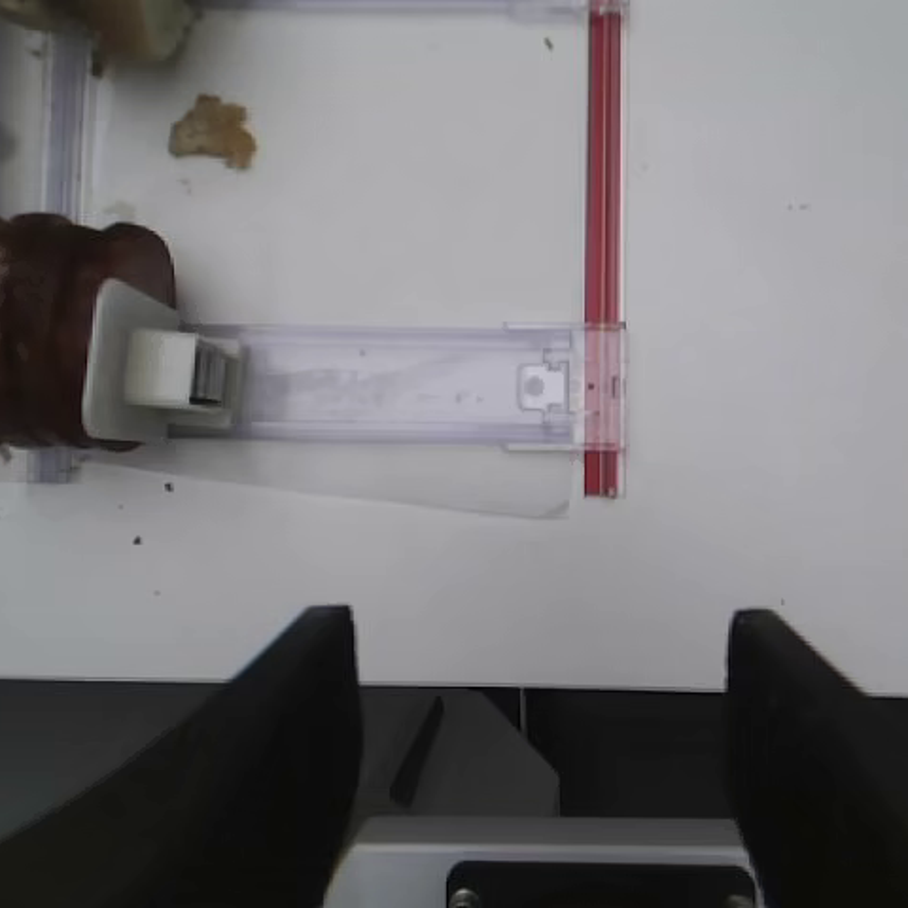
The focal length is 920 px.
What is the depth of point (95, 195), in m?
0.281
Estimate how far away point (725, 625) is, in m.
0.273
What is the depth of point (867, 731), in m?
0.086
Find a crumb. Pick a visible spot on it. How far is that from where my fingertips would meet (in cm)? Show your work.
Where the fingertips would meet: at (543, 681), depth ≈ 11.9 cm
Crumb: at (212, 131), depth ≈ 28.2 cm
Forward = object depth - fingertip depth = 28.2 - 11.9 = 16.3 cm
Right of the fingertips ≈ -10.1 cm
Down from the fingertips ≈ -12.2 cm
Total distance = sqrt(forward^2 + right^2 + down^2) = sqrt(16.3^2 + (-10.1)^2 + (-12.2)^2) = 22.7 cm
